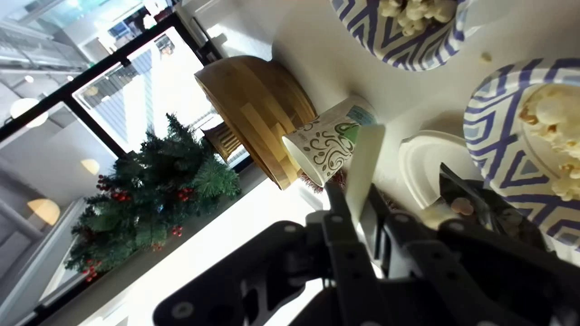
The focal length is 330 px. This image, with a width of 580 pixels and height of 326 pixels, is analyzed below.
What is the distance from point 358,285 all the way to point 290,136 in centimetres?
36.1

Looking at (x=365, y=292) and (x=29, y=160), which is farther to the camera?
(x=29, y=160)

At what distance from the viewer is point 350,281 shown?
86 mm

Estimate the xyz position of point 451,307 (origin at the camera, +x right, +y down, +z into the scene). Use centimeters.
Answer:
(3.6, 3.2, 7.6)

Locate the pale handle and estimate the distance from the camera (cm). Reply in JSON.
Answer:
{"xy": [368, 149], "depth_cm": 14.9}

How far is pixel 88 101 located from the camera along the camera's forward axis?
169.5 centimetres

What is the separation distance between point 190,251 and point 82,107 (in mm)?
921

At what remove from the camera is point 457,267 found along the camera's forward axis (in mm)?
92

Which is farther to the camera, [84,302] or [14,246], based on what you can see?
[14,246]

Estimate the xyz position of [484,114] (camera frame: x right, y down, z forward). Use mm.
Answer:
(141, -38, 245)

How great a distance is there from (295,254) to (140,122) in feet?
6.420

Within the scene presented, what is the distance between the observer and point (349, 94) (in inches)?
19.40

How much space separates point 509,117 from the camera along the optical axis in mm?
243

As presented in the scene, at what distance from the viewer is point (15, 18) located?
3.325 meters

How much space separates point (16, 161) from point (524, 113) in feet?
9.837

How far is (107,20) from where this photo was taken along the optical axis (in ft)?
11.937

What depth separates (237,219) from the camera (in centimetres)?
154.3

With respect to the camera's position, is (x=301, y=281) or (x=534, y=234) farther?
(x=534, y=234)
